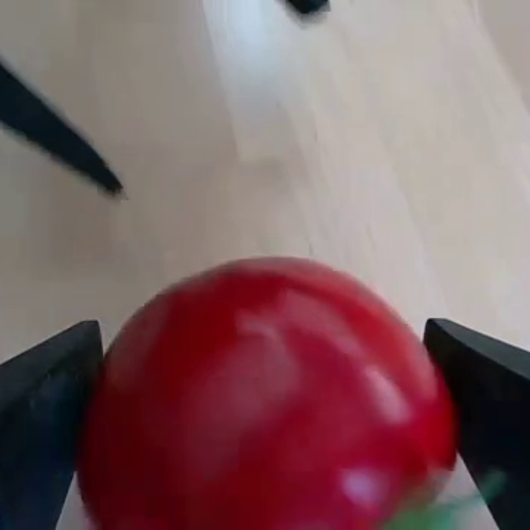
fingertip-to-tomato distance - 1.5 in.
